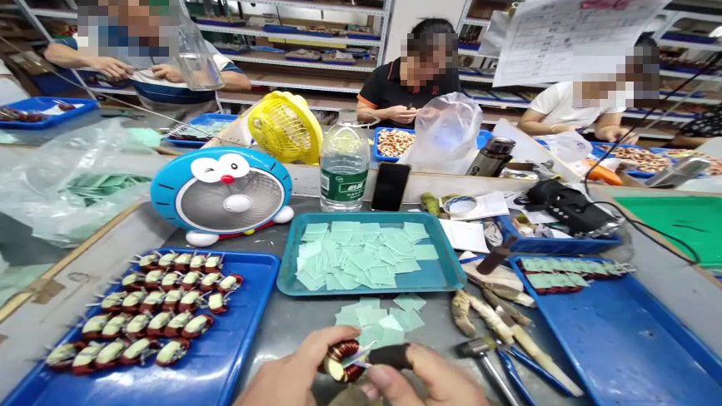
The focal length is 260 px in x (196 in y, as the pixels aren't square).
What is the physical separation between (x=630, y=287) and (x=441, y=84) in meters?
1.219

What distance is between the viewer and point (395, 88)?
1.171m

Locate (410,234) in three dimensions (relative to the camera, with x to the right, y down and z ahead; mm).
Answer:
(112, 98, 603)

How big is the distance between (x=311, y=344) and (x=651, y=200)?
3.073 feet

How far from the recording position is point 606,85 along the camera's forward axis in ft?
3.019

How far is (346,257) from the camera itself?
0.522m

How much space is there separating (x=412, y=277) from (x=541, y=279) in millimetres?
247

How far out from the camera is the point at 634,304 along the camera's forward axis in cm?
52.9

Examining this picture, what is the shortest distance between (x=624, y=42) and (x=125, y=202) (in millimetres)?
743

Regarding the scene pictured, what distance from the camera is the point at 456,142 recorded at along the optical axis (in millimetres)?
686

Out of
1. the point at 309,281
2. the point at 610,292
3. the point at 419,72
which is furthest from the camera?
the point at 419,72

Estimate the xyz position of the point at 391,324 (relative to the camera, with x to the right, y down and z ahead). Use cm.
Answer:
(4.9, 26.5, 42.7)

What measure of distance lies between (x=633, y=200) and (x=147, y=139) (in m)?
1.477

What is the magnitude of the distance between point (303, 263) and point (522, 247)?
489 millimetres

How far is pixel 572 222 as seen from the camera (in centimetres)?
58.0

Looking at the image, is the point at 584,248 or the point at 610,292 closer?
the point at 610,292

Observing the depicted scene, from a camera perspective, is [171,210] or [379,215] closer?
[171,210]

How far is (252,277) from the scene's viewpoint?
19.48 inches

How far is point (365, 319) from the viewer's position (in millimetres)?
427

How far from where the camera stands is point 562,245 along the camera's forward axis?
0.610 metres

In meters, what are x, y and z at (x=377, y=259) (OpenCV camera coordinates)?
(0.032, 0.152, 0.524)

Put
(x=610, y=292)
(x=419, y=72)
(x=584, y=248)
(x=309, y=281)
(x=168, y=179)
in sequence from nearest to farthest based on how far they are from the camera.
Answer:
(x=168, y=179) → (x=309, y=281) → (x=610, y=292) → (x=584, y=248) → (x=419, y=72)

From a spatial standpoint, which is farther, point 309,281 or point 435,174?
point 435,174
